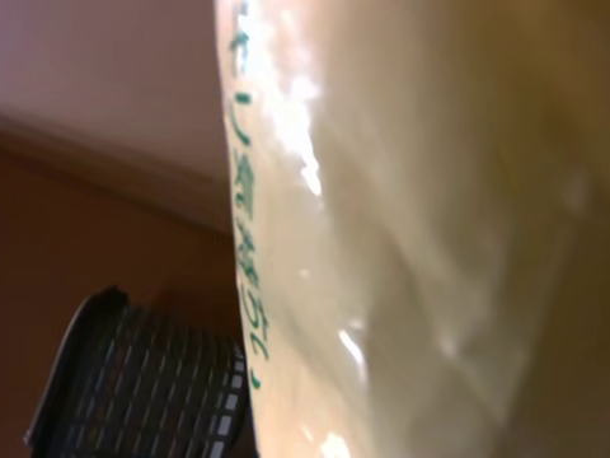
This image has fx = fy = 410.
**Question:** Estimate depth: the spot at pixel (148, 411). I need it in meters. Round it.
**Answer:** Somewhere near 0.55 m.

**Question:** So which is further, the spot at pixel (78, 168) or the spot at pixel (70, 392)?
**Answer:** Probably the spot at pixel (78, 168).

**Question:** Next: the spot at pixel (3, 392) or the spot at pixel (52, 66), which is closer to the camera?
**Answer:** The spot at pixel (52, 66) is nearer the lens.

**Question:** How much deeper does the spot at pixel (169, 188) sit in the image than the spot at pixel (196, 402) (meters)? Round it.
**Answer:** 0.32 m.

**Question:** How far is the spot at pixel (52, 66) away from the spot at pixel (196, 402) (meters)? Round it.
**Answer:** My estimate is 0.54 m.

